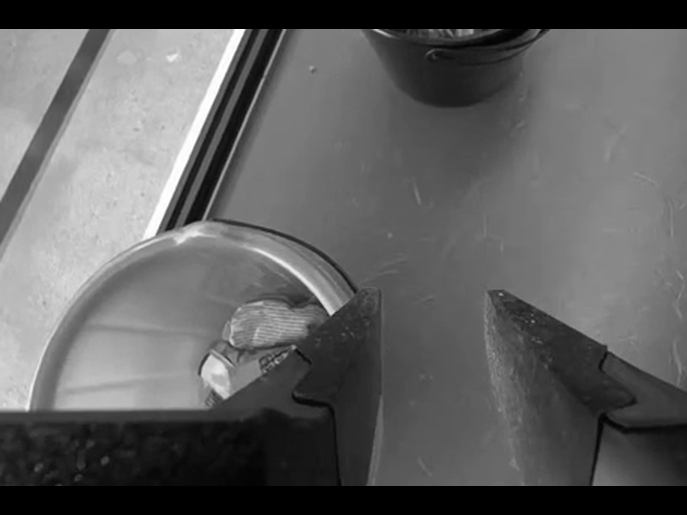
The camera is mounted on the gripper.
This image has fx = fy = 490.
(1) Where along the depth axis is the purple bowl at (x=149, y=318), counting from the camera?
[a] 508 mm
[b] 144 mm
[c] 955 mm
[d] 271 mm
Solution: d
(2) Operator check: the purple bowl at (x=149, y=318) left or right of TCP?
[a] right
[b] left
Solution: b
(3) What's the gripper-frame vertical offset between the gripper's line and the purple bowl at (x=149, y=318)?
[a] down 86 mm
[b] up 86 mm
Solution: a
